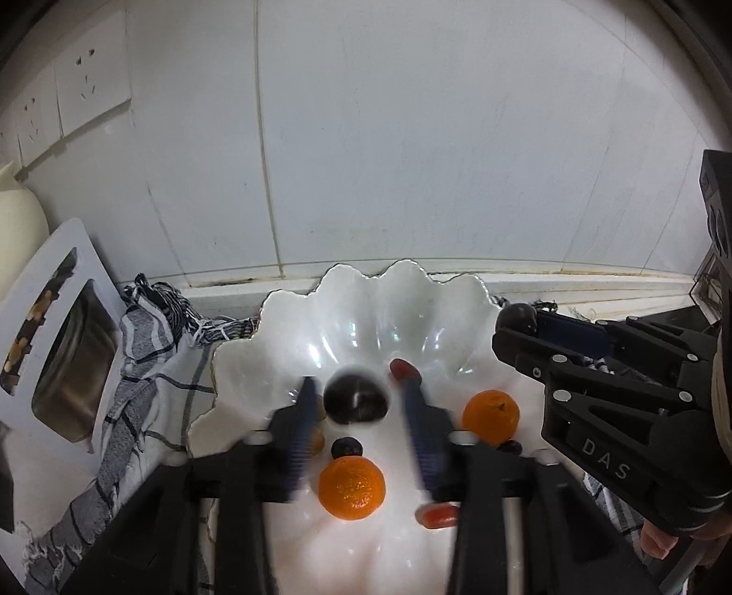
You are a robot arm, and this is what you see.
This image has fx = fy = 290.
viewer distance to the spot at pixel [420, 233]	26.1 cm.
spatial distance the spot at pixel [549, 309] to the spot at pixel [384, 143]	26.4 cm.
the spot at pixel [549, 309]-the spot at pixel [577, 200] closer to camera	The spot at pixel [577, 200].
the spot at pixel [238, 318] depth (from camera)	27.4 cm.
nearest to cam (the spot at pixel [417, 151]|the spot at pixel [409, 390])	The spot at pixel [409, 390].
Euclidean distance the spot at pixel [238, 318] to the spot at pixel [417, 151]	22.9 cm.
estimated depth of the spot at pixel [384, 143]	19.6 cm.
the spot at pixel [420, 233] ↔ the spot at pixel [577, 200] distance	19.0 cm.
